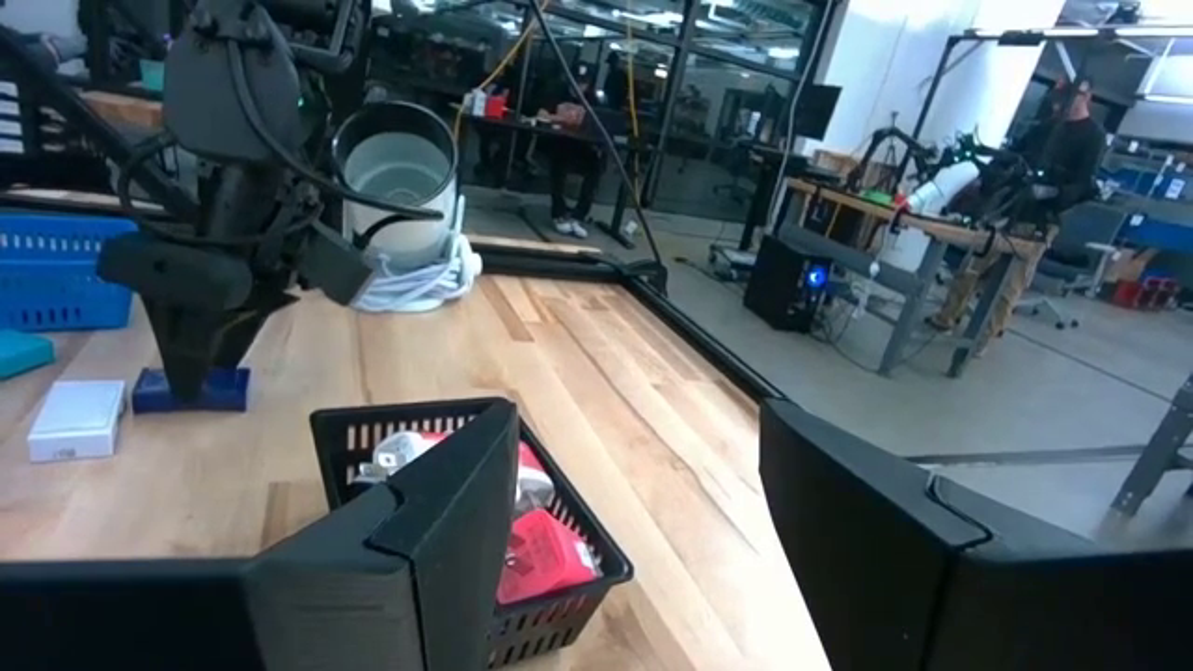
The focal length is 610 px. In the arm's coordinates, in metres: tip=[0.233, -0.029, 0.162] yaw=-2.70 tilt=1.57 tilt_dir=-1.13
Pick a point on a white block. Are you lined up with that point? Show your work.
White block: pixel (71, 435)
Spot straight below the gripper: below the image
Error right in the image ≈ -0.270 m
Error up in the image ≈ 0.185 m
Image right, in the arm's axes = (cos(yaw), sin(yaw)) = (cos(-2.70), sin(-2.70)) = (-0.904, -0.427)
Image up, in the arm's axes = (-sin(yaw), cos(yaw)) = (0.427, -0.904)
Move = error right × image right + error up × image up = -0.270 × (-0.904, -0.427) + 0.185 × (0.427, -0.904) = (0.323, -0.052) m
New position = tip + move = (0.233, -0.029) + (0.323, -0.052) = (0.556, -0.081) m
Distance to move = √(0.323² + (-0.052)²) = 0.327 m
Lined up (within 0.02 m)? 0.327 ≥ 0.02, so no
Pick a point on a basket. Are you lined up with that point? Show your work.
Basket: pixel (535, 627)
Spot straight below the gripper: below the image
Error right in the image ≈ -0.011 m
Error up in the image ≈ 0.099 m
Image right, in the arm's axes = (cos(yaw), sin(yaw)) = (cos(-2.70), sin(-2.70)) = (-0.904, -0.427)
Image up, in the arm's axes = (-sin(yaw), cos(yaw)) = (0.427, -0.904)
Move = error right × image right + error up × image up = -0.011 × (-0.904, -0.427) + 0.099 × (0.427, -0.904) = (0.052, -0.085) m
New position = tip + move = (0.233, -0.029) + (0.052, -0.085) = (0.285, -0.114) m
Distance to move = √(0.052² + (-0.085)²) = 0.100 m
Lined up (within 0.02 m)? 0.100 ≥ 0.02, so no
